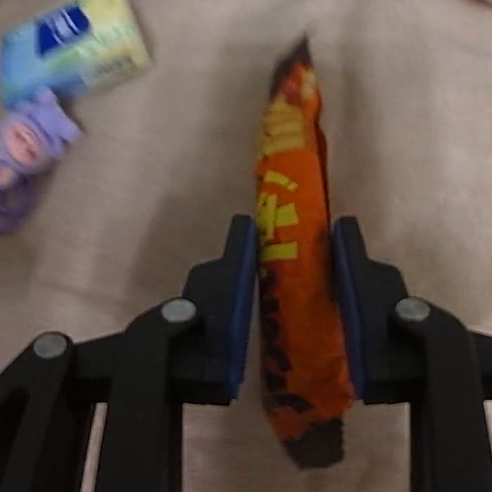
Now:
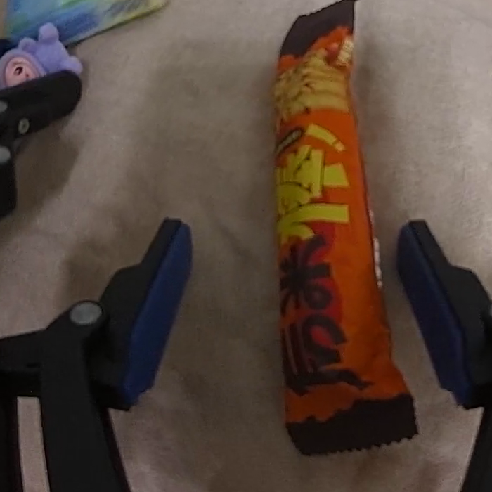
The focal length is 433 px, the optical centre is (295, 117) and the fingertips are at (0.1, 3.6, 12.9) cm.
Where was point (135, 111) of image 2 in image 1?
[135, 165]
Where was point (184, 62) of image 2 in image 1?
[178, 115]
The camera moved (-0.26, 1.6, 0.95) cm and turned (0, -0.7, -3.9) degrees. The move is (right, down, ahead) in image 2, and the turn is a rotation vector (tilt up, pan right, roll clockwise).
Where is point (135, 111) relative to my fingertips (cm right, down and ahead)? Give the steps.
Match in image 1: (135, 165)
Lens distortion: small
Without the rotation = (135, 165) rotated by (0, 0.7, 3.9) degrees = (138, 154)
Parallax in y = 154 - 111 = 43 px
Pixels from centre = 154 - 117 = 37 px
Depth = (focal length * move down - pixels from centre * move ahead) / parallax = (433 * 1.6 - 37 * 0.95) / 43 = (692.8 - 35.15) / 43 = 657.65 / 43 = 15.3 cm
Right of the camera: about -6.0 cm
Down from the camera: about -0.2 cm
Offset = (right, down, depth) - fingertips = (-6.0, -0.2, 15.3) - (0.1, 3.6, 12.9) = (-6.1, -3.8, 2.4) cm
Is that point where the fingertips would close? no
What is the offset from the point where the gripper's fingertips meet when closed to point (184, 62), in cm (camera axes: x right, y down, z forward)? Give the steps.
Match in image 1: (178, 115)
Lens distortion: small
Without the rotation = (178, 115) rotated by (0, 0.7, 3.9) degrees = (184, 107)
Parallax in y = 107 - 62 = 45 px
Pixels from centre = 107 - 117 = -10 px
Depth = (focal length * move down - pixels from centre * move ahead) / parallax = (433 * 1.6 - (-10) * 0.95) / 45 = (692.8 - (-9.5)) / 45 = 702.3 / 45 = 15.6 cm
Right of the camera: about -4.1 cm
Down from the camera: about -2.1 cm
Offset = (right, down, depth) - fingertips = (-4.1, -2.1, 15.6) - (0.1, 3.6, 12.9) = (-4.2, -5.7, 2.7) cm
Is that point where the fingertips would close? no
